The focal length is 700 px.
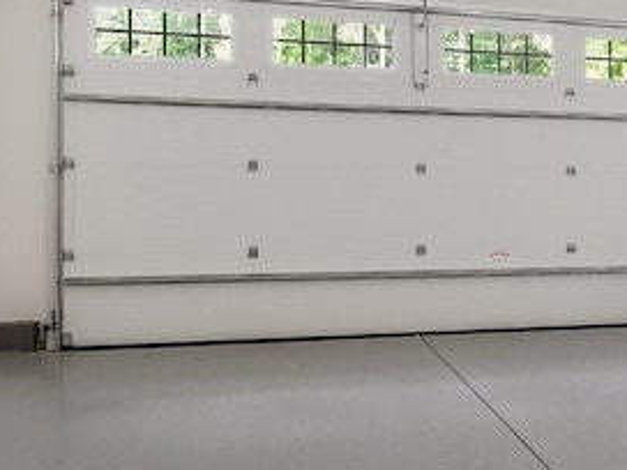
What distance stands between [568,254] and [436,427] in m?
2.56

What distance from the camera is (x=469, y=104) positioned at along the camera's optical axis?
16.7ft

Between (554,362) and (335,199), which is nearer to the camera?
(554,362)

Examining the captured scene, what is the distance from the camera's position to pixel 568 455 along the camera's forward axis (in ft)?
8.84

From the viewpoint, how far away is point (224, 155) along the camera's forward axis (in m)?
4.99

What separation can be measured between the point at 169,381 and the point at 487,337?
2.23 metres

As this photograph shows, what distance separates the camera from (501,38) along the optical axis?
514cm

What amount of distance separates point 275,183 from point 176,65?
1.01m

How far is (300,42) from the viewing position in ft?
16.5

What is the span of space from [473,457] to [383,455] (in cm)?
36

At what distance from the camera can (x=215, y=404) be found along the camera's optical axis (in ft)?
12.0

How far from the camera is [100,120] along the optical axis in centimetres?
491

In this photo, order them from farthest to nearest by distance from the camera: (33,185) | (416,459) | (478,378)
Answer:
1. (33,185)
2. (478,378)
3. (416,459)

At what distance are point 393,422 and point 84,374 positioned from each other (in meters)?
1.96

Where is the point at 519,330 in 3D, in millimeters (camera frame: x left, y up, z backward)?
(-1570, -727, -5157)

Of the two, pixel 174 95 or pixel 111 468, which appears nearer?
pixel 111 468

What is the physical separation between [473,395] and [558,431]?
2.20 ft

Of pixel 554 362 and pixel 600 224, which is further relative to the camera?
pixel 600 224

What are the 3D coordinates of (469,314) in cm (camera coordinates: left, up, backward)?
(-117, -59, -514)

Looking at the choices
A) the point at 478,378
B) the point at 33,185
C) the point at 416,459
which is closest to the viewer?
the point at 416,459

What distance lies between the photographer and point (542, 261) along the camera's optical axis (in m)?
5.14

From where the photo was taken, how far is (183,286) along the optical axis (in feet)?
16.3

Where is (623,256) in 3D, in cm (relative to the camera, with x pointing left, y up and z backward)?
(-242, -17, -518)
